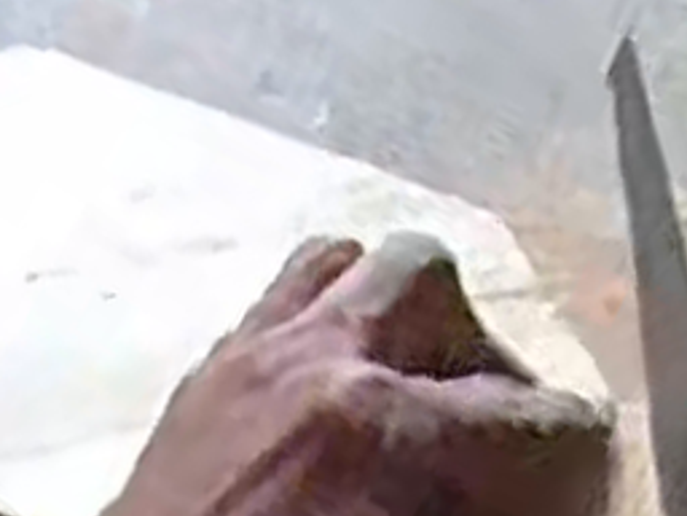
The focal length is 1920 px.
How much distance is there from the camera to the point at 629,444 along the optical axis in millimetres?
426

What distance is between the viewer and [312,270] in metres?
0.402

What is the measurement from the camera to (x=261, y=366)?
37.1cm

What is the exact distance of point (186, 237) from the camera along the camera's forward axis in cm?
46.7

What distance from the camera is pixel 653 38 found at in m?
0.567

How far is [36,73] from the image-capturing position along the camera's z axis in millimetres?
508

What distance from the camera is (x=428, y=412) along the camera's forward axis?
0.359 metres

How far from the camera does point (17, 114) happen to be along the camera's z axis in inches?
19.43
